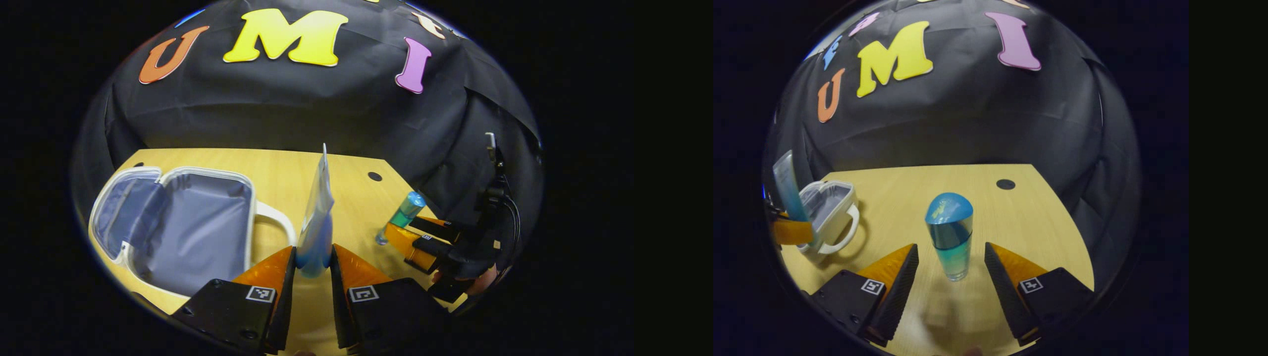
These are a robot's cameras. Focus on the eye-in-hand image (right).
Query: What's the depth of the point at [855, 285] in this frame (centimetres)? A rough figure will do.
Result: I'd estimate 7 centimetres.
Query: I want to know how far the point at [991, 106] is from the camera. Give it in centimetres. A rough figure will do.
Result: Around 50 centimetres.
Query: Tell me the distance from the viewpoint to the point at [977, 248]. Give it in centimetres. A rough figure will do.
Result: 29 centimetres, roughly.
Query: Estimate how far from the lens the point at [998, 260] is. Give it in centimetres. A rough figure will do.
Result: It's about 11 centimetres away.
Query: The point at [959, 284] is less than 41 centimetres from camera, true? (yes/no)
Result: yes
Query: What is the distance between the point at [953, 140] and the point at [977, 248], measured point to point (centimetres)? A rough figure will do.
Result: 48 centimetres
